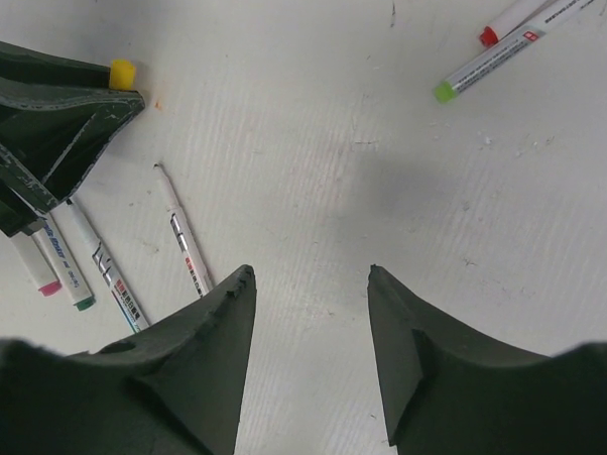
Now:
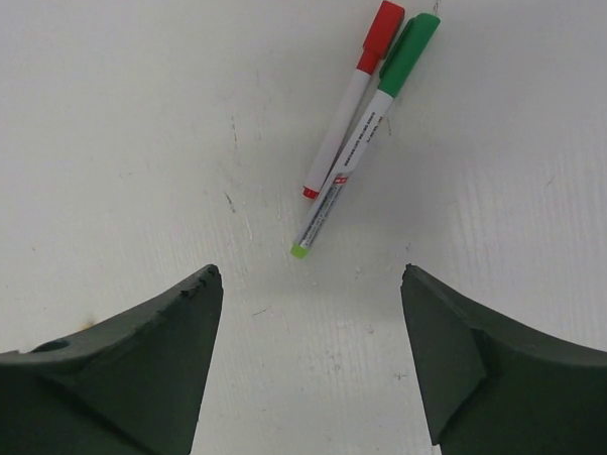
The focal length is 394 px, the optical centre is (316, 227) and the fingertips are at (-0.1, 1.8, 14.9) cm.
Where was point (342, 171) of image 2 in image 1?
[539, 26]
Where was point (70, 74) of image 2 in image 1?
out of view
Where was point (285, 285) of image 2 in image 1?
[406, 125]
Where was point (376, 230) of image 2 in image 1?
[532, 108]
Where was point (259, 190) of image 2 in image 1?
[431, 15]
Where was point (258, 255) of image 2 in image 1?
[393, 83]
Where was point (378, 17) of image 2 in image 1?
out of view
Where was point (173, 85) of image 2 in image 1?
out of view
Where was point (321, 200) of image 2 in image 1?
[500, 48]
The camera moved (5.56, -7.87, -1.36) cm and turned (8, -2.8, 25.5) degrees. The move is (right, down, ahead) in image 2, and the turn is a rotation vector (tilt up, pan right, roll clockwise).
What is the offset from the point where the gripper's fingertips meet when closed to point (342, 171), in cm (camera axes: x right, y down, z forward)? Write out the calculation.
Same point in image 1: (539, 26)
Lens distortion: small
Without the rotation = (539, 26) rotated by (-8, 2.8, -25.5) degrees = (455, 12)
Parallax in y = 12 - 171 = -159 px
Pixels from centre = 12 - 227 = -215 px
Depth = (focal length * move down - pixels from centre * move ahead) / parallax = (394 * (-7.87) - (-215) * (-1.36)) / (-159) = (-3100.78 - 292.4) / (-159) = -3393.18 / (-159) = 21.3 cm
Right of the camera = (x - centre x) * depth / focal length = (342 - 316) * 21.3 / 394 = 1.4 cm
Down from the camera = (y - centre y) * depth / focal length = (171 - 227) * 21.3 / 394 = -3.0 cm
Offset = (right, down, depth) - fingertips = (1.4, -3.0, 21.3) - (-0.1, 1.8, 14.9) = (1.5, -4.8, 6.4) cm
Between the fingers? no
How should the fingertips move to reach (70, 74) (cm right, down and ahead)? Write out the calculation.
Same point in image 1: out of view, so can't triangulate
Depth by eye: about 24.2 cm
Right of the camera: about -15.3 cm
Down from the camera: about -9.6 cm
Offset = (right, down, depth) - fingertips = (-15.3, -9.6, 24.2) - (-0.1, 1.8, 14.9) = (-15.2, -11.4, 9.3) cm
Between the fingers? no
